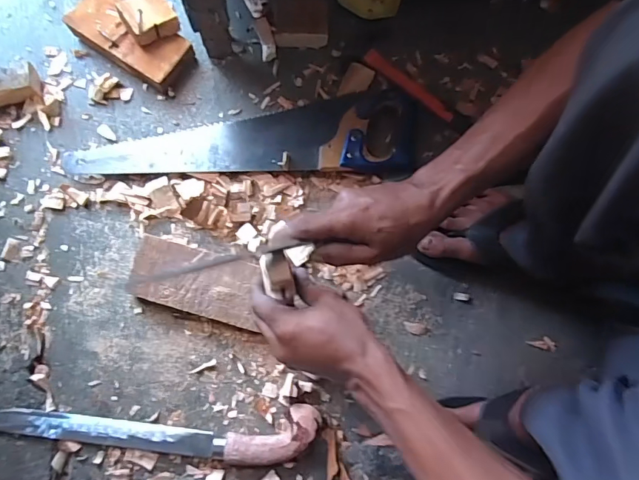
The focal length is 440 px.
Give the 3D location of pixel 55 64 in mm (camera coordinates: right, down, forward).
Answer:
(-387, -256, 631)

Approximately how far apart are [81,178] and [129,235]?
106 millimetres

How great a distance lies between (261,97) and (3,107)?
1.205 feet

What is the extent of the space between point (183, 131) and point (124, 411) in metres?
0.382

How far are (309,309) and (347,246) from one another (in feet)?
0.224

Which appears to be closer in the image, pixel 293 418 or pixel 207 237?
pixel 293 418

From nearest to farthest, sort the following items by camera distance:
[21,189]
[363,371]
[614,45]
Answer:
[614,45] < [363,371] < [21,189]

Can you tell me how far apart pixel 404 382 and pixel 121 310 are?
1.290ft

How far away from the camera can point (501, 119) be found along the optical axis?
1.289ft

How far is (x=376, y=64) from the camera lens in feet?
2.058

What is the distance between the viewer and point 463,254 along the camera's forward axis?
574 mm

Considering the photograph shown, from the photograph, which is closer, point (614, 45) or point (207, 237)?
point (614, 45)

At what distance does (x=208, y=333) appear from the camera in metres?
0.570

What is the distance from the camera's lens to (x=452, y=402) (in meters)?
0.562

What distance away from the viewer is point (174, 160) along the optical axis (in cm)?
60.1

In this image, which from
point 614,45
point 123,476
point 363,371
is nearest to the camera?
point 614,45

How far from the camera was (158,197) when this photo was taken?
1.934 ft

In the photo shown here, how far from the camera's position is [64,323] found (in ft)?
1.855

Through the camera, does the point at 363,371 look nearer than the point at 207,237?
Yes

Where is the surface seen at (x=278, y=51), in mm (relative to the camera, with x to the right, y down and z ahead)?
(-62, -276, 647)

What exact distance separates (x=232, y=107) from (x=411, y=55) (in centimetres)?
27.1

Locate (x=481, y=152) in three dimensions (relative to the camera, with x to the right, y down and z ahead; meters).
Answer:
(0.140, -0.075, 0.392)

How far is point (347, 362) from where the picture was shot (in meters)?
0.385
